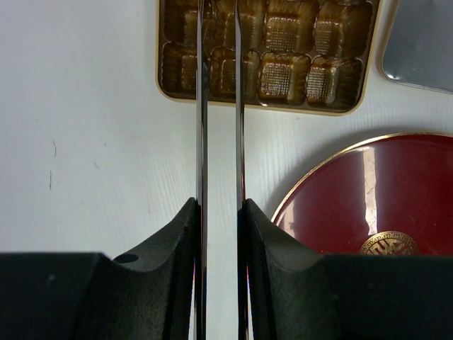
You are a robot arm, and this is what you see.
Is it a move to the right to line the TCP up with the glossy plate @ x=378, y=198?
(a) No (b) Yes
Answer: (b) Yes
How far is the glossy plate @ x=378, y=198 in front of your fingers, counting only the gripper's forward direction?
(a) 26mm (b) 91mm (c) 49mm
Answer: (b) 91mm
